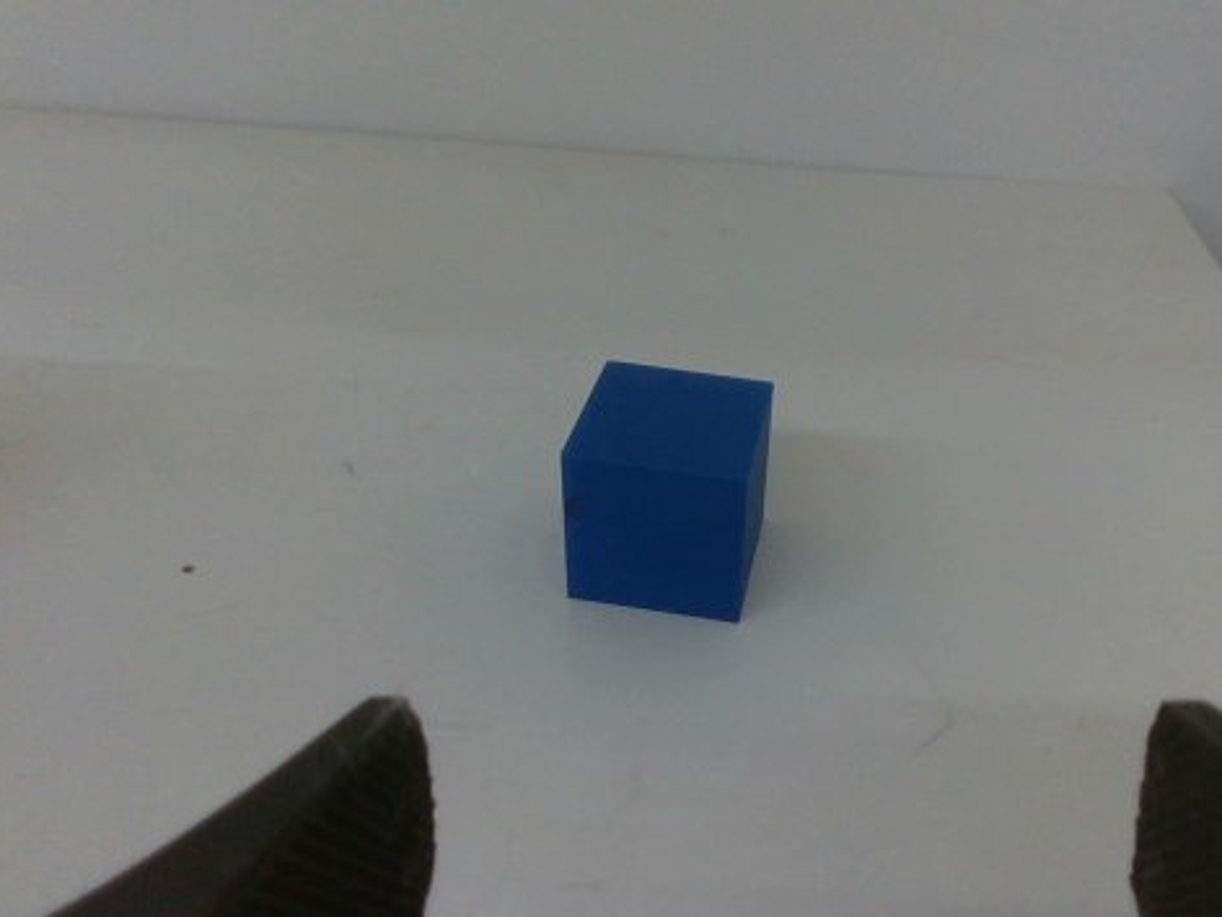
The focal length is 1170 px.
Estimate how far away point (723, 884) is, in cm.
25.5
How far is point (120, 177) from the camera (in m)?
0.57
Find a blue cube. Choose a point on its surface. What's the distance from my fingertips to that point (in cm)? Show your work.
Where the fingertips would meet: at (785, 788), depth ≈ 11.9 cm
Blue cube: at (669, 439), depth ≈ 30.9 cm
Forward = object depth − fingertip depth = 30.9 − 11.9 = 19.0 cm
Right of the fingertips ≈ -1.9 cm
Down from the fingertips ≈ -4.1 cm
Distance = √(forward² + right² + down²) = √(19.0² + (-1.9)² + (-4.1)²) = 19.5 cm
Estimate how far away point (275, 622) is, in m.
0.32
